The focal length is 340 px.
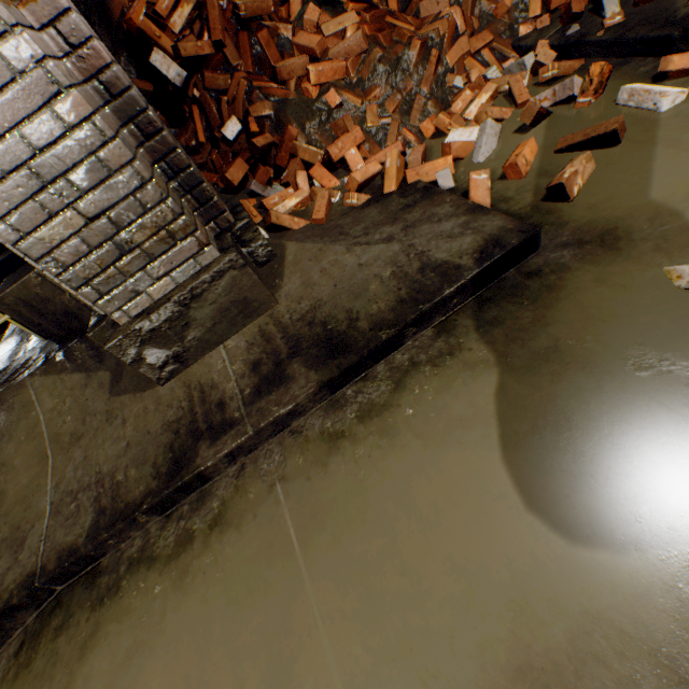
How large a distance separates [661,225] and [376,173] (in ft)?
5.67

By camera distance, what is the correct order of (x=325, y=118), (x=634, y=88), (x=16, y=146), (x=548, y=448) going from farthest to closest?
(x=325, y=118) > (x=634, y=88) > (x=16, y=146) > (x=548, y=448)

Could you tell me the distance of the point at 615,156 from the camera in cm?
186

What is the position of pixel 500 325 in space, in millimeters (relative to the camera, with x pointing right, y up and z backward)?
(698, 85, -1546)

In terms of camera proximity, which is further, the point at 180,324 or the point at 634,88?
the point at 634,88

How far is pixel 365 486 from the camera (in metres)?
1.37

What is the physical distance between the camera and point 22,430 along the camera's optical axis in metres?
2.22

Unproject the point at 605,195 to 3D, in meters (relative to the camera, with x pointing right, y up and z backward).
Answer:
(1.31, 0.75, -1.73)

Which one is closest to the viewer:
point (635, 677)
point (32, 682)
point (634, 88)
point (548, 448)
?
point (635, 677)

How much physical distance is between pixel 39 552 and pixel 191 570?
3.06 ft

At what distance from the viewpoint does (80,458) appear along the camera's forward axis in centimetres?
201

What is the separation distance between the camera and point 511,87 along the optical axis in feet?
8.65

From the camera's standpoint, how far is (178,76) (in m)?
2.83

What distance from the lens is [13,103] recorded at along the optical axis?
4.11 feet

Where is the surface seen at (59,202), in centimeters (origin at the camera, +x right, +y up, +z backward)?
(-121, 60, -147)

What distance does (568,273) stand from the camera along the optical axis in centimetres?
155

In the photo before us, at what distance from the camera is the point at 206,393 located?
6.27 feet

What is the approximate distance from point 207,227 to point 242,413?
1.12 metres

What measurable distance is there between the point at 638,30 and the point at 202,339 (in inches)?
136

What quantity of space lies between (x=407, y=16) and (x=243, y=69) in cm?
155

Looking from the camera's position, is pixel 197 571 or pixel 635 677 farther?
pixel 197 571

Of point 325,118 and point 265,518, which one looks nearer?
point 265,518

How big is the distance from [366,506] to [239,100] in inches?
129
